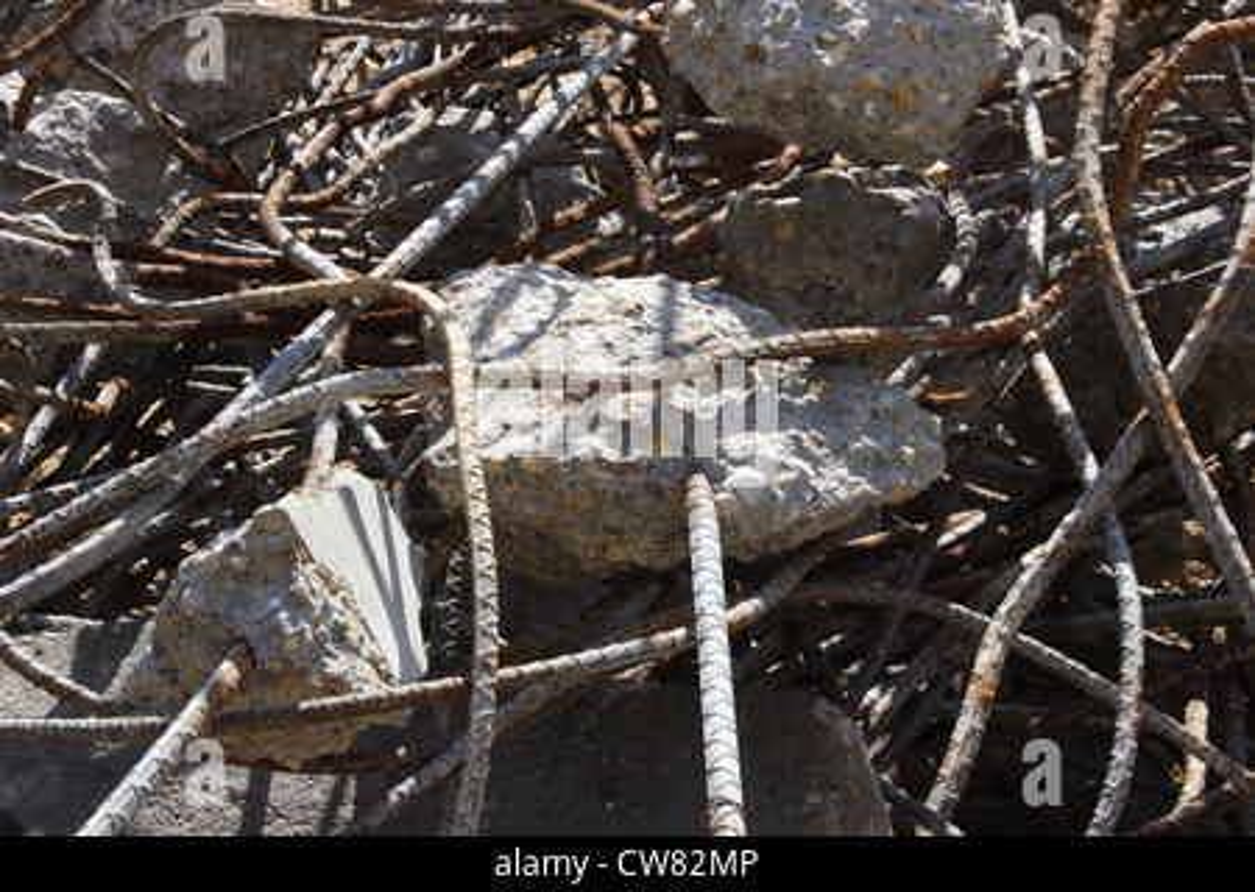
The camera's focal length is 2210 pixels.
Who is nearer to the camera, the spot at pixel (891, 553) or the ribbed steel bar at (715, 664)? Tell me briefly.
Answer:
the ribbed steel bar at (715, 664)
Does the spot at pixel (810, 285) lie beyond 8 feet of the camera?
Answer:
No
Is it more than 7.1 feet from the camera to the spot at pixel (1169, 280)?
Answer:
No
Give me the depth of the spot at pixel (1142, 268). Tell me briefly.
Answer:
5.5 feet.
If I drew a straight line from the spot at pixel (891, 553) to the ribbed steel bar at (715, 664), how long would it be? Answer in a sentence.
Answer:
It's about 1.5 feet.
